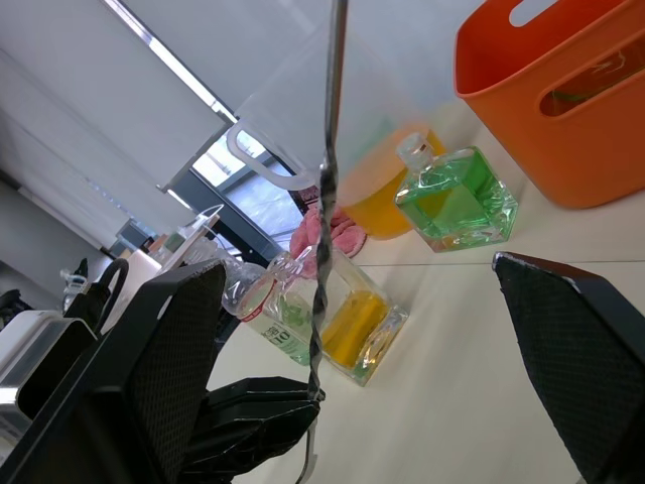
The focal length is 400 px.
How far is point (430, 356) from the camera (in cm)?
34.6
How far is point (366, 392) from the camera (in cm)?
37.1
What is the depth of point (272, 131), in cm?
53.1
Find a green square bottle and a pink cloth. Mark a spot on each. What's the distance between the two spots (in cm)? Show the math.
Green square bottle: pixel (450, 196), depth ~ 37.4 cm
Pink cloth: pixel (348, 236), depth ~ 61.4 cm
Offset across the image ~ 8.9 cm
Depth offset = 61.4 - 37.4 = 24.0 cm
Total distance = sqrt(offset across the image**2 + depth offset**2) = sqrt(8.9**2 + 24.0**2) = 25.6 cm
